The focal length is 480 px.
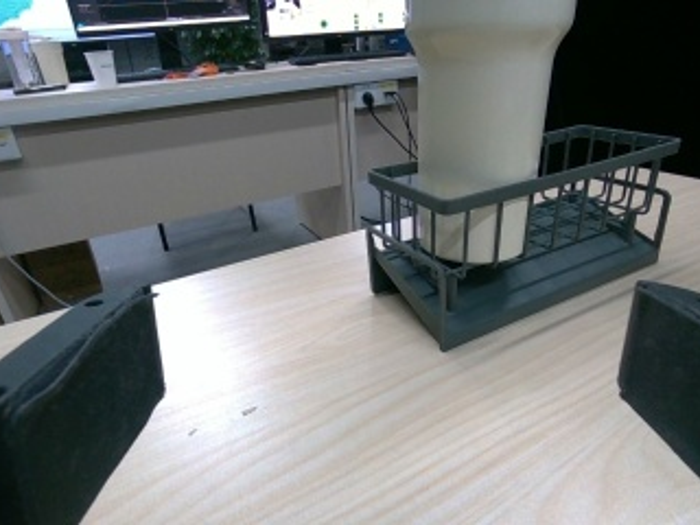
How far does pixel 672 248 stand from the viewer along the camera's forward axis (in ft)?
1.406

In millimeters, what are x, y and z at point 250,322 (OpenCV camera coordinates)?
(-76, 46, 365)

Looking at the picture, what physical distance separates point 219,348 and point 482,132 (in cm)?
22.5

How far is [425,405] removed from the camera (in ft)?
0.888

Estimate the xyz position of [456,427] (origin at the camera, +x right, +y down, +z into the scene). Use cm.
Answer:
(5.7, 8.8, 25.3)

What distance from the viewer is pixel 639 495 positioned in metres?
0.209

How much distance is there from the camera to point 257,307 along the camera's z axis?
0.385 meters

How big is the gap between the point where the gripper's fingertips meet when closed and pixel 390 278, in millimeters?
274

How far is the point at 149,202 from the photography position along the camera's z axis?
4.879 ft

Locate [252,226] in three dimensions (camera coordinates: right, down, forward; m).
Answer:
(-0.469, -0.174, 2.293)

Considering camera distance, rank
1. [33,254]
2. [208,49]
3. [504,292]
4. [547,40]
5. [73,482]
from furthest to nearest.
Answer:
1. [208,49]
2. [33,254]
3. [504,292]
4. [547,40]
5. [73,482]

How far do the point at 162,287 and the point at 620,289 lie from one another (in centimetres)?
38.5

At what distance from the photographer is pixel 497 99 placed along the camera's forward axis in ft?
0.883

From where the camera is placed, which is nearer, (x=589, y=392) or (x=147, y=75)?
(x=589, y=392)

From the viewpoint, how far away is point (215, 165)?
1528 mm

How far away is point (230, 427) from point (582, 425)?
7.49 inches

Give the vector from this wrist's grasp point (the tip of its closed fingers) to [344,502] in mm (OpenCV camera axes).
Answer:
(-13, 103, 104)

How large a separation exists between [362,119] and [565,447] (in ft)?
5.157

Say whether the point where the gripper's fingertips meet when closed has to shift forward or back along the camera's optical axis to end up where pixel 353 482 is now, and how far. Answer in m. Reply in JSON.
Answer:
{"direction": "forward", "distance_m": 0.113}

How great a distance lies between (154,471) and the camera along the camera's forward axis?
240 millimetres

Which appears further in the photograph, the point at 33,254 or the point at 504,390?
the point at 33,254

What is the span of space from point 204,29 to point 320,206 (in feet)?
2.616

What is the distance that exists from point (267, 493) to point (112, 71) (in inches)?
57.89

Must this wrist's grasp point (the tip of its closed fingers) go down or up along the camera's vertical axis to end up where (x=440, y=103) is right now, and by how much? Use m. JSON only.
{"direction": "up", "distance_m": 0.102}

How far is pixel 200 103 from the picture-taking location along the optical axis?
1432 mm

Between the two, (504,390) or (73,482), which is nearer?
(73,482)

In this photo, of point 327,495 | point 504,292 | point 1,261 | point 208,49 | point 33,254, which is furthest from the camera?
point 208,49
